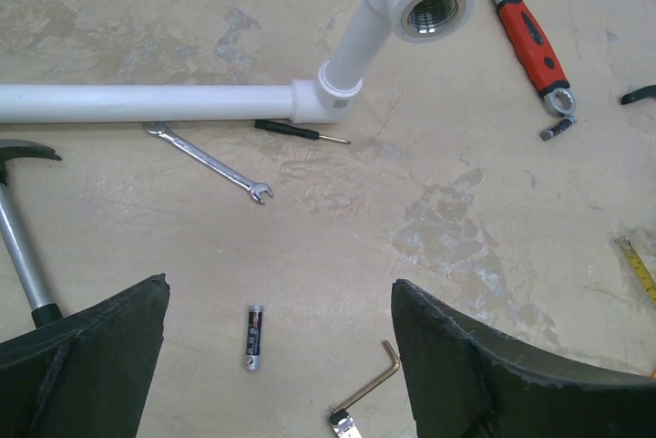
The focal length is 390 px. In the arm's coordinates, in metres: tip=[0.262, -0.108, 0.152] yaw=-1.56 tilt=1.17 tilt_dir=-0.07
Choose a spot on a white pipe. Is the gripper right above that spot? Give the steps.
White pipe: pixel (307, 100)
Where the gripper would land: (250, 315)
Gap right in the picture ≈ 0.033 m
Gap up in the picture ≈ 0.155 m
Picture right, in the arm's axes = (cos(yaw), sin(yaw)) = (cos(-1.56), sin(-1.56)) = (0.011, -1.000)
Picture up, in the arm's axes = (-sin(yaw), cos(yaw)) = (1.000, 0.011)
Move = gap right × picture right + gap up × picture up = 0.033 × (0.011, -1.000) + 0.155 × (1.000, 0.011) = (0.155, -0.031) m
Goal = tip + move = (0.262, -0.108) + (0.155, -0.031) = (0.417, -0.139) m
Distance to move = √(0.155² + (-0.031)²) = 0.158 m
Lined up (within 0.02 m)? 0.158 ≥ 0.02, so no
